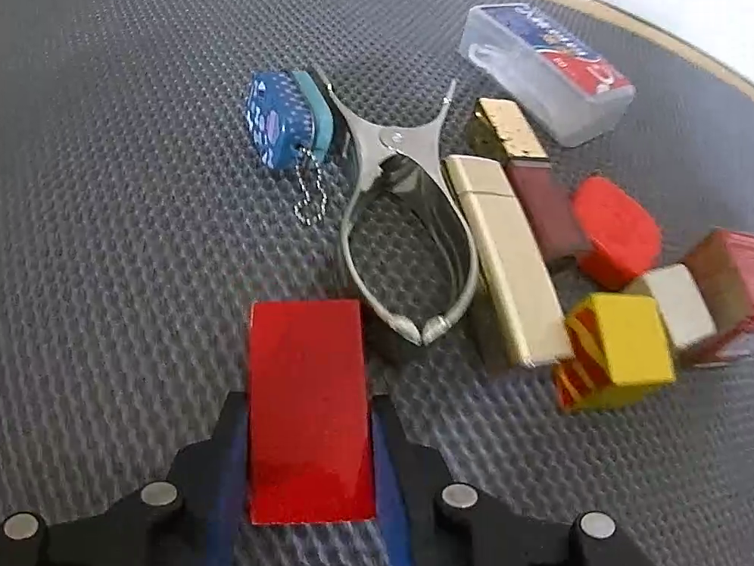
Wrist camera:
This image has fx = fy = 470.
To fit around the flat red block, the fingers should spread 29 mm.
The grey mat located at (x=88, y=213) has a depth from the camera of 155 mm.
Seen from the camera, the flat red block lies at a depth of 116 mm.
